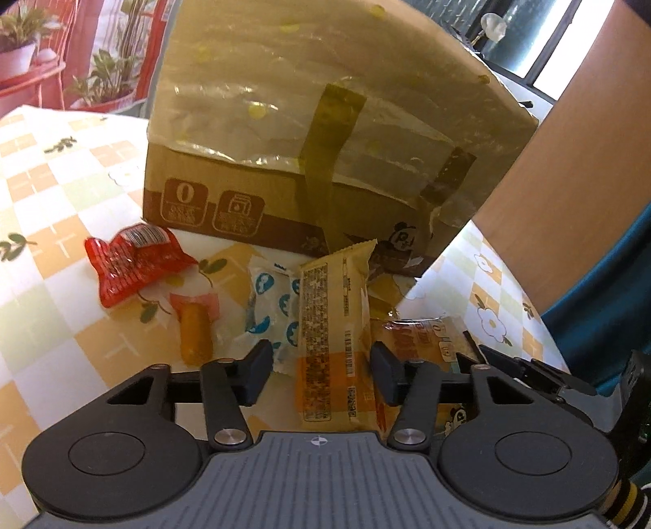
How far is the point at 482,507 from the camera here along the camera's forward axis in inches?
1.41

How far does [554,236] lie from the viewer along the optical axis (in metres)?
0.454

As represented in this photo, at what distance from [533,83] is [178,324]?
1787mm

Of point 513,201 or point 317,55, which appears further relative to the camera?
point 513,201

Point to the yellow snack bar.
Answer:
[332,326]

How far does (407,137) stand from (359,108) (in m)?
0.043

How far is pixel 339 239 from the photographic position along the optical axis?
26.1cm

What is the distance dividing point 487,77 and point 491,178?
0.334 feet

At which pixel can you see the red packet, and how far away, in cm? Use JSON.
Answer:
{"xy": [132, 264], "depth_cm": 18.2}

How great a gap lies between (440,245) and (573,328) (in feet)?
1.199

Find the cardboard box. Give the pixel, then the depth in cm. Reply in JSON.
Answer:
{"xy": [326, 134], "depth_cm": 18.7}

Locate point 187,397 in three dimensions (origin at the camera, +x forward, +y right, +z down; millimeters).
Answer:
(88, -44, 40)

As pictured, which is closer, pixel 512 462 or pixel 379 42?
pixel 512 462

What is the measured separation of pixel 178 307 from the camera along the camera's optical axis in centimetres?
18.8

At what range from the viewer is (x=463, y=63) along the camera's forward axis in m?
0.151

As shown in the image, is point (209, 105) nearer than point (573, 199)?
Yes

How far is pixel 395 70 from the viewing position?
6.15 inches

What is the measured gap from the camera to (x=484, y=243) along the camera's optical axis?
529 millimetres

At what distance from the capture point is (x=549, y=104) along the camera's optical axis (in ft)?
2.813

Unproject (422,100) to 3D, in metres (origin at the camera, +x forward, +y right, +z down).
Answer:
(0.174, 0.069, -0.120)
